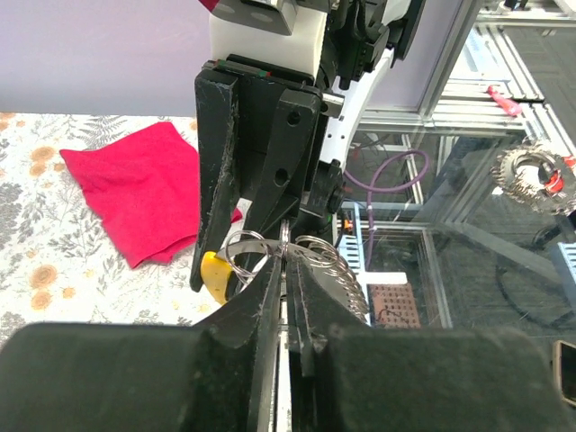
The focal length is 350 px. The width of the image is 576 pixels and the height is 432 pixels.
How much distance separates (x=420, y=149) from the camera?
0.710m

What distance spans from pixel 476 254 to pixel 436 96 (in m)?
0.354

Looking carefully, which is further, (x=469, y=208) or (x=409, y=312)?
(x=469, y=208)

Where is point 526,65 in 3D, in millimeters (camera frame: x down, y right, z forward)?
(-406, 618, 902)

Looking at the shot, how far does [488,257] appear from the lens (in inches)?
22.51

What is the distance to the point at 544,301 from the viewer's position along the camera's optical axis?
53.0 centimetres

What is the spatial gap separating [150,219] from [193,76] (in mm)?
332

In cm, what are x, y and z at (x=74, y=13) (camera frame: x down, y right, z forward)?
(-37.3, -39.0, 62.4)

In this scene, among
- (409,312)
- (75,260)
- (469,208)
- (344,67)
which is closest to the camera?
(344,67)

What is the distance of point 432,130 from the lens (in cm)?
74.5

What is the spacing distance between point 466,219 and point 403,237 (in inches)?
4.94

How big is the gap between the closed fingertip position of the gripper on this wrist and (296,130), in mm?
69

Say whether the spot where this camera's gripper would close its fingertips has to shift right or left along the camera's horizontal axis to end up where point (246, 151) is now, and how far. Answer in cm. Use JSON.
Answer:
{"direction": "left", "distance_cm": 2.3}

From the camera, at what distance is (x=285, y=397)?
0.449 m

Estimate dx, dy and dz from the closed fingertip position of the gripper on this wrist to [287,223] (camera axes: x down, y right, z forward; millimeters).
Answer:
(-17, 2, 73)

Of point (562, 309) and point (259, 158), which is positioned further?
point (562, 309)

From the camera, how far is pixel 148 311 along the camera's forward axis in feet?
1.674

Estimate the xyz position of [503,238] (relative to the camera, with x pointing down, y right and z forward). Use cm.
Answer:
(3.1, 36.4, 59.3)

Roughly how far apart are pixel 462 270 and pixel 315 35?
1.651 feet

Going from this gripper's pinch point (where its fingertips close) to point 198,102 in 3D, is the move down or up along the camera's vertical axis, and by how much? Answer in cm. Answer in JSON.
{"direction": "up", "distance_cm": 8.1}

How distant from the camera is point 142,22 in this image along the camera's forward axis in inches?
25.01

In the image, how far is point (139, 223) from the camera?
56.7 cm

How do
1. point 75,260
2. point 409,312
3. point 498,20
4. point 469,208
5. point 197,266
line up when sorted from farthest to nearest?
1. point 498,20
2. point 469,208
3. point 75,260
4. point 409,312
5. point 197,266

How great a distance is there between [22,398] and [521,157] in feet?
2.689

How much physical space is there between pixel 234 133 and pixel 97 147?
0.615 metres

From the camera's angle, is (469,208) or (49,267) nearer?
(49,267)

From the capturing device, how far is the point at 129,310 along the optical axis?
51.1 centimetres
